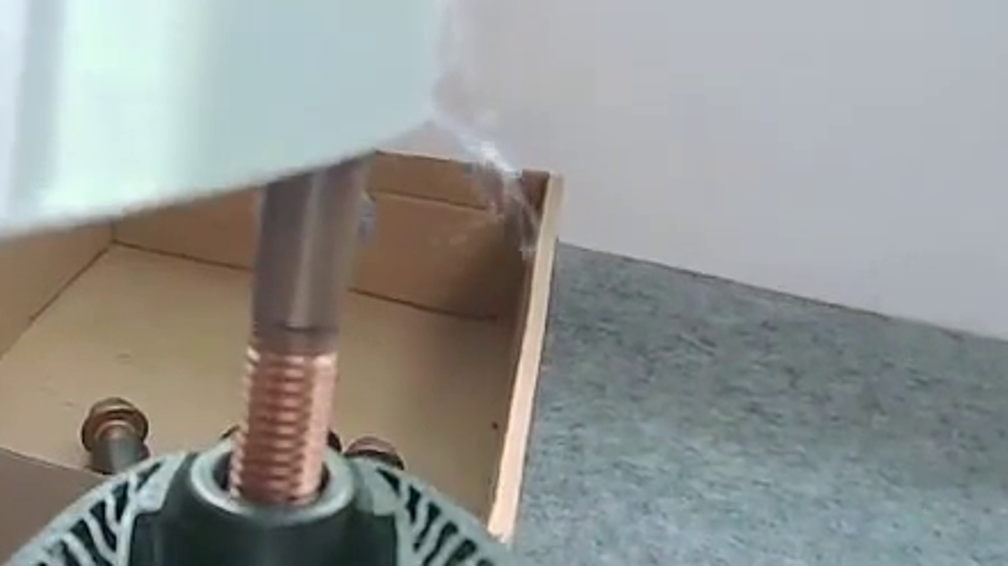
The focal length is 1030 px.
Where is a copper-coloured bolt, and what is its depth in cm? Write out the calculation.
Position in the image: (115, 425)
Edges: (85, 448), (147, 418)
Size in the image = sqrt((147 - 85)**2 + (448 - 418)**2) = 69 px
Actual size ~ 2.0 cm
Distance from the camera = focal length * actual size / size in the image = 1030 * 2.0 / 69 = 29.9 cm
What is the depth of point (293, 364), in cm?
10.5
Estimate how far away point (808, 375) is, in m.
0.403
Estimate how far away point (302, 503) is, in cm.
10.8
